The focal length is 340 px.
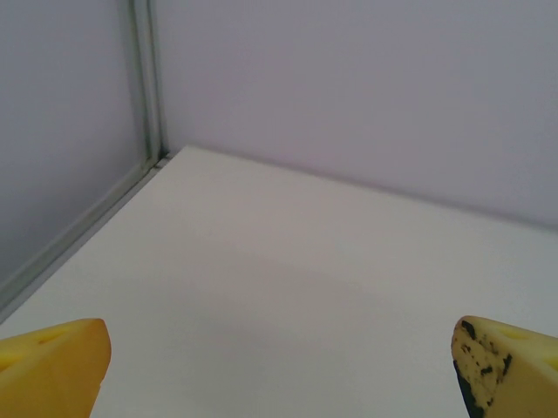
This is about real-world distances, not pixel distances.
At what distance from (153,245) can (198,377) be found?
0.498 ft

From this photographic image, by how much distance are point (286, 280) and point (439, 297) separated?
0.517 feet

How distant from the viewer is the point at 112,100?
1.405 feet

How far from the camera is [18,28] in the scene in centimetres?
29.7

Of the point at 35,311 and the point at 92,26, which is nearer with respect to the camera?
the point at 35,311

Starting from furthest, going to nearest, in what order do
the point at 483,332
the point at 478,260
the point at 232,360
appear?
the point at 478,260
the point at 232,360
the point at 483,332

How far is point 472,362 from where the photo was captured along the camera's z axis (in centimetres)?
8.4

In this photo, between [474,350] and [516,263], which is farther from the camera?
[516,263]

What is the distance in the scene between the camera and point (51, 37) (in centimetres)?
32.9

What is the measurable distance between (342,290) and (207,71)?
0.32 meters

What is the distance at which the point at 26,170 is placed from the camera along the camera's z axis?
0.34 metres

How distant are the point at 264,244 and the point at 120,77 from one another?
0.28m

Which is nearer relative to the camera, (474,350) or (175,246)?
(474,350)

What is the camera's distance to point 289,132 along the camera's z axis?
461 mm

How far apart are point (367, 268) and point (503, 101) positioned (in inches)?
9.35

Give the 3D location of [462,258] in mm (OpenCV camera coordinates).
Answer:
(217, 57, 396)

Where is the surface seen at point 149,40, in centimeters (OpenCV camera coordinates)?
(-15.9, -21.2, 42.6)

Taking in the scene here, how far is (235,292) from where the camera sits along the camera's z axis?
0.32 m

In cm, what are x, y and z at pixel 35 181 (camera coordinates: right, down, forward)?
(-24.9, -2.8, 35.0)

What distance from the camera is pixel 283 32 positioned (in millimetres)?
394

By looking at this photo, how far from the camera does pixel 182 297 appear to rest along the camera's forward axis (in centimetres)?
31.2

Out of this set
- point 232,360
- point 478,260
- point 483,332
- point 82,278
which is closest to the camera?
point 483,332

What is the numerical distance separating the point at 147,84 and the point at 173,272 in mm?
271
